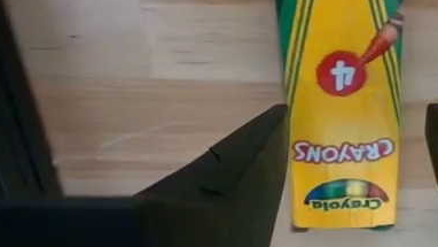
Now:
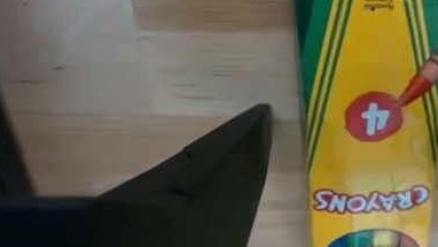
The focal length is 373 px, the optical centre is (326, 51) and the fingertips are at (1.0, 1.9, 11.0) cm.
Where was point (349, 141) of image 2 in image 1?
[321, 96]
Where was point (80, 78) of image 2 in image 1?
[92, 46]
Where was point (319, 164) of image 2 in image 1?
[296, 118]
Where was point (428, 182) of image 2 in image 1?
[392, 135]
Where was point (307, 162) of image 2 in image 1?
[287, 116]
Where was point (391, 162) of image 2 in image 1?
[358, 115]
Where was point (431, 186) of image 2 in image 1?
[396, 139]
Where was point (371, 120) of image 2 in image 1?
[339, 76]
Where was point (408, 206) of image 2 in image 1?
[376, 157]
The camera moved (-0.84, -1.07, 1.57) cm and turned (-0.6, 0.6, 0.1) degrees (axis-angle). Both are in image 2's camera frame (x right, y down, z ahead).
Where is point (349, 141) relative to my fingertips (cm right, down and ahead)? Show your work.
Same point in image 1: (321, 96)
Lens distortion: small
Without the rotation = (321, 96) rotated by (0.6, -0.6, -0.1) degrees = (317, 92)
Parallax in y = 92 - 141 = -49 px
Pixels from centre = 92 - 51 = 41 px
Depth = (focal length * move down - pixels from centre * move ahead) / parallax = (373 * (-1.07) - 41 * 1.57) / (-49) = (-399.11 - 64.37) / (-49) = -463.48 / (-49) = 9.5 cm
Right of the camera = (x - centre x) * depth / focal length = (349 - 326) * 9.5 / 373 = 0.6 cm
Down from the camera = (y - centre y) * depth / focal length = (141 - 51) * 9.5 / 373 = 2.3 cm
Offset = (right, down, depth) - fingertips = (0.6, 2.3, 9.5) - (1.0, 1.9, 11.0) = (-0.4, 0.4, -1.5) cm
Between the fingers? yes
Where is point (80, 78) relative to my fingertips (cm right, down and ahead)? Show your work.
Same point in image 1: (92, 46)
Lens distortion: small
Without the rotation = (92, 46) rotated by (0.6, -0.6, -0.1) degrees = (86, 42)
Parallax in y = 42 - 78 = -36 px
Pixels from centre = 42 - 51 = -9 px
Depth = (focal length * move down - pixels from centre * move ahead) / parallax = (373 * (-1.07) - (-9) * 1.57) / (-36) = (-399.11 - (-14.13)) / (-36) = -384.98 / (-36) = 10.7 cm
Right of the camera = (x - centre x) * depth / focal length = (80 - 326) * 10.7 / 373 = -7.1 cm
Down from the camera = (y - centre y) * depth / focal length = (78 - 51) * 10.7 / 373 = 0.8 cm
Offset = (right, down, depth) - fingertips = (-7.1, 0.8, 10.7) - (1.0, 1.9, 11.0) = (-8.1, -1.1, -0.3) cm
Between the fingers? no
